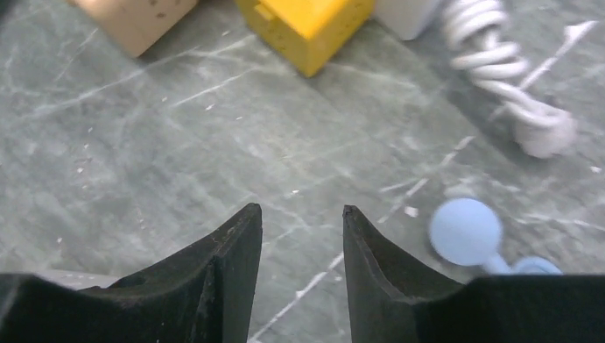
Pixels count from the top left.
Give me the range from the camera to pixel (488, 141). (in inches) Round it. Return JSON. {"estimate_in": 9}
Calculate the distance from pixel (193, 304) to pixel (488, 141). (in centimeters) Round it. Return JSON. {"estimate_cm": 22}
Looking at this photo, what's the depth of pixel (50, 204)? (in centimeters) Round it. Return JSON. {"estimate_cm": 24}
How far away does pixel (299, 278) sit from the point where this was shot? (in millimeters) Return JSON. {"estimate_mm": 232}
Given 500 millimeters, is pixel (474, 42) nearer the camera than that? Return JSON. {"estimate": true}
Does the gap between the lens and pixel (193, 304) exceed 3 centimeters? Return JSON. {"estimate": true}
